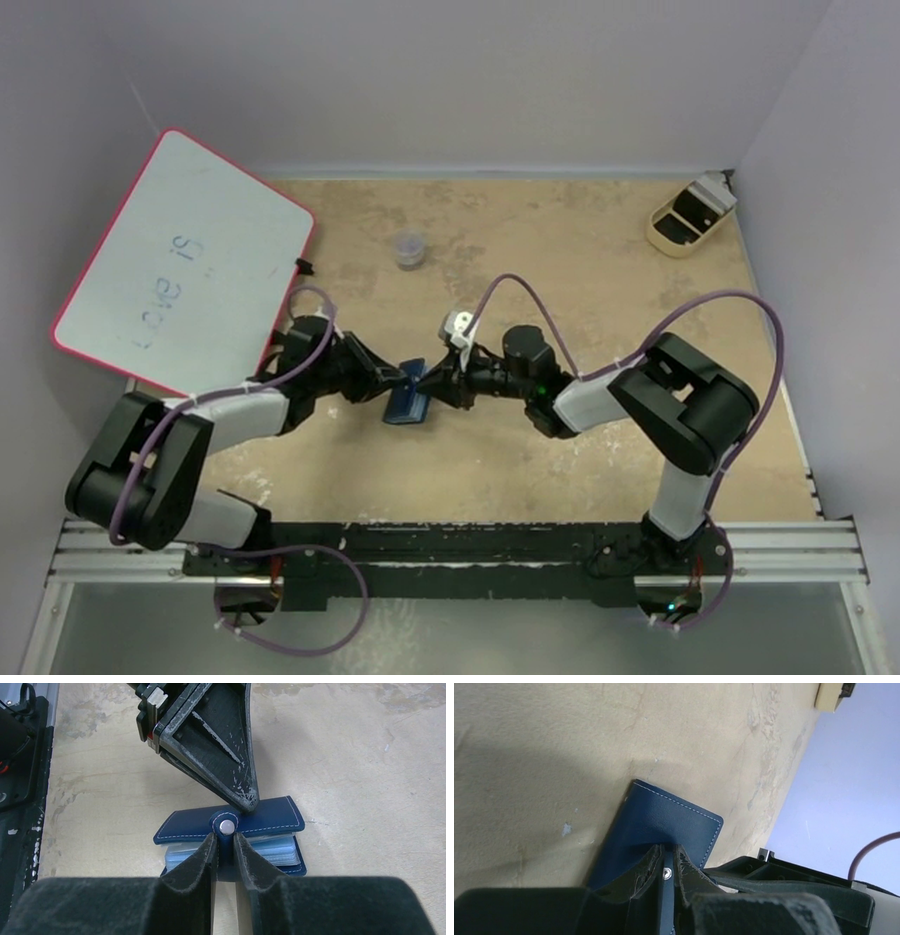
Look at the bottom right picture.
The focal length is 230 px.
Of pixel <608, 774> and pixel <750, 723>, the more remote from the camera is pixel <750, 723>.
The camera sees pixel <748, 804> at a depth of 40.2 cm.
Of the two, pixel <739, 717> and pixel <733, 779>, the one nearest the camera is pixel <739, 717>.
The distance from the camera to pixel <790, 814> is 71.1 cm.
